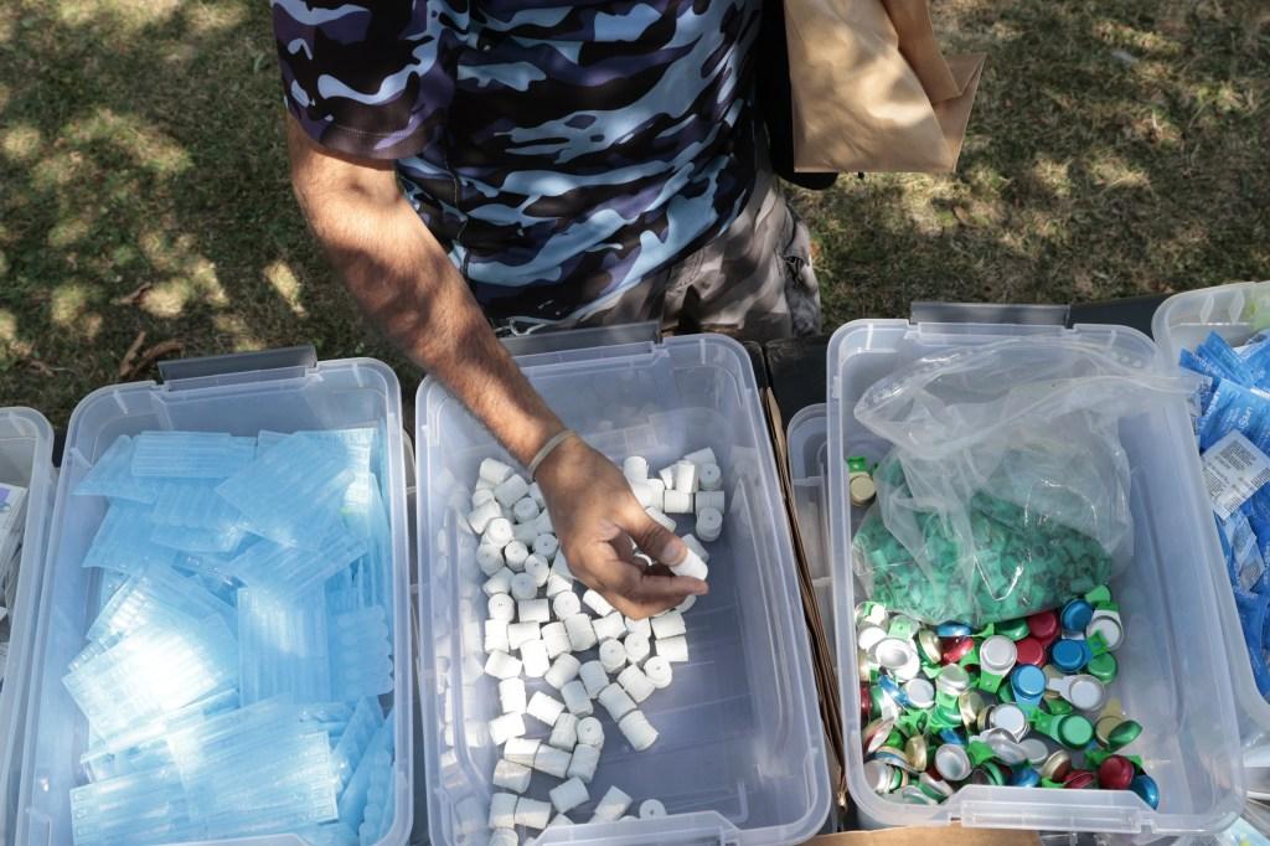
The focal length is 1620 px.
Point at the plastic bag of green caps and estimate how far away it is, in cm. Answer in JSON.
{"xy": [1002, 478], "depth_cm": 159.4}
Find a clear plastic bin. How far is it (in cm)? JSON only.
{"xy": [1145, 598], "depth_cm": 158.5}
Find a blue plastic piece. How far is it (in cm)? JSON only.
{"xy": [154, 675], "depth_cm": 156.7}
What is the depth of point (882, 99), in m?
1.423
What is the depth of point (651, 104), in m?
1.461
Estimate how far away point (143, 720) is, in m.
1.556
